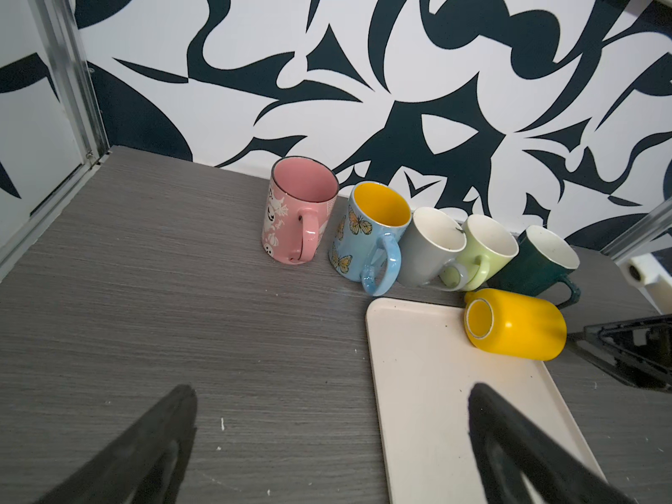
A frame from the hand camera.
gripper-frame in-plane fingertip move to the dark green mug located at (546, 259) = right 31.9 cm; down 11.8 cm
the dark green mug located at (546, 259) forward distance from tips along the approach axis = 29.2 cm
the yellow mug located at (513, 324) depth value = 35.6 cm
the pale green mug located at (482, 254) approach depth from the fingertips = 28.9 cm
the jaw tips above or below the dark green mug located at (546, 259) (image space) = below
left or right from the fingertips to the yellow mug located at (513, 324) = right
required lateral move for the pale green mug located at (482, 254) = right
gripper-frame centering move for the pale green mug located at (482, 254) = right 22.2 cm; down 10.8 cm
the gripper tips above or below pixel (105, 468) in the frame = above
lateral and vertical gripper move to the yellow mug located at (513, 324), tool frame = right 23.5 cm; down 15.9 cm
